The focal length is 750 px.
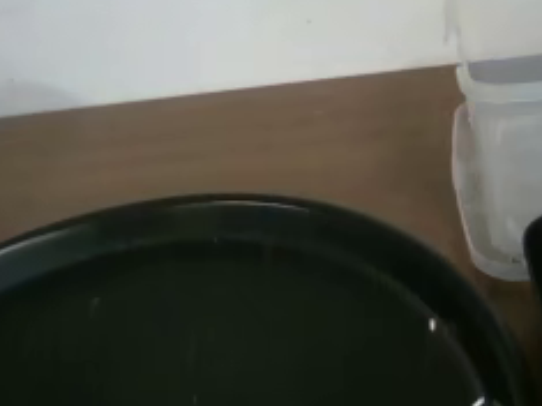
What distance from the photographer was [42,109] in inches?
26.84

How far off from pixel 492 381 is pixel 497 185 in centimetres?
9.4

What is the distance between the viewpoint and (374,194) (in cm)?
45.7

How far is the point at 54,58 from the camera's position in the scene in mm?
653

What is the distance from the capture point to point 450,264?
0.353 m

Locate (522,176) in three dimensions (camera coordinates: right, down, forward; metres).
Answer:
(0.118, -0.012, 0.339)

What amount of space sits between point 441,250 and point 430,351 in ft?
0.262

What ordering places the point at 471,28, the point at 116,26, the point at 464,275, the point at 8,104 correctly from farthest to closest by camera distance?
the point at 8,104, the point at 116,26, the point at 471,28, the point at 464,275

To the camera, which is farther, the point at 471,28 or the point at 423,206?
the point at 471,28

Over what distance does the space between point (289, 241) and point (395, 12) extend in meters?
0.254

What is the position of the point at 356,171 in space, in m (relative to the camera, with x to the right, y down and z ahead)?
(0.057, -0.021, 0.487)

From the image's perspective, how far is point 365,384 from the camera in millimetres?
327

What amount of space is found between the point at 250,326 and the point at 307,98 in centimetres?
27.0

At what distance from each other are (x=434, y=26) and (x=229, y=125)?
7.21 inches

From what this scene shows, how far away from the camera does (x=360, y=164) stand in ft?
1.612

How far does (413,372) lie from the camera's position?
1.067ft

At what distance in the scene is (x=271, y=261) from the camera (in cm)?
41.5

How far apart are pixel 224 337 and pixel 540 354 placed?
0.149 meters

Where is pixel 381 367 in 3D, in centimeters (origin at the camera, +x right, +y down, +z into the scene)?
(5.0, 7.2, 33.2)

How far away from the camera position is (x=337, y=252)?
407mm

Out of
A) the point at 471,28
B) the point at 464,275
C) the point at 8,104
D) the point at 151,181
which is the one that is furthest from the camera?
the point at 8,104

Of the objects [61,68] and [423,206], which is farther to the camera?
[61,68]

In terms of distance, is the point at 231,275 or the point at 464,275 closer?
the point at 464,275
